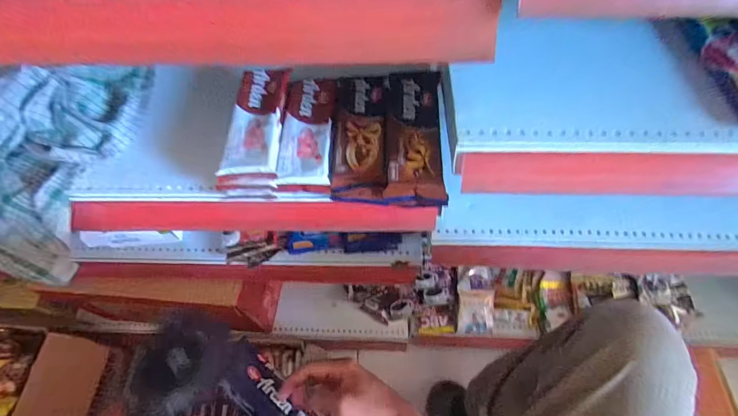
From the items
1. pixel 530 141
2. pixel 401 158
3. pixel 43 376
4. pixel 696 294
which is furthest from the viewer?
pixel 696 294

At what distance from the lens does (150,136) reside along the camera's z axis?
19.01 inches

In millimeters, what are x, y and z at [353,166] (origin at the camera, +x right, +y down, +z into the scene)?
(-18, -46, 403)

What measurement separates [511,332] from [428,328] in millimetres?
185

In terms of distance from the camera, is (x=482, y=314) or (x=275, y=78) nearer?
(x=275, y=78)

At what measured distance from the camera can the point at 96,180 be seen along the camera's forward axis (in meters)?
0.44

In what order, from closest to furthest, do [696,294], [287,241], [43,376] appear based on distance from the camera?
[287,241]
[43,376]
[696,294]

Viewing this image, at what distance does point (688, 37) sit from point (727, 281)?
1027mm

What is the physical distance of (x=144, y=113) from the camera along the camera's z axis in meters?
0.50

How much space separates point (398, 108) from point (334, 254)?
11.16 inches

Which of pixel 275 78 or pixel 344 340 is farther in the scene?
pixel 344 340

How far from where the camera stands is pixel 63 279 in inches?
18.22

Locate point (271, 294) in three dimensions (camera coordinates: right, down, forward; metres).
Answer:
(-0.228, 0.203, 0.851)

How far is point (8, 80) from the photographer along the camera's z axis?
0.45 metres

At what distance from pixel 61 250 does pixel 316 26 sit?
430mm

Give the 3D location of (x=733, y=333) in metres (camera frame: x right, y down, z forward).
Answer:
(1.091, 0.374, 1.085)

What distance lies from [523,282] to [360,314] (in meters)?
0.39

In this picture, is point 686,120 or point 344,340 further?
point 344,340

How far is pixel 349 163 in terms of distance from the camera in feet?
1.33

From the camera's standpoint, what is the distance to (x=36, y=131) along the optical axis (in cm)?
45.9

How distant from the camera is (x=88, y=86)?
1.635ft

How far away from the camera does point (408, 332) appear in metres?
0.84

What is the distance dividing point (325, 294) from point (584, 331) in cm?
59.7
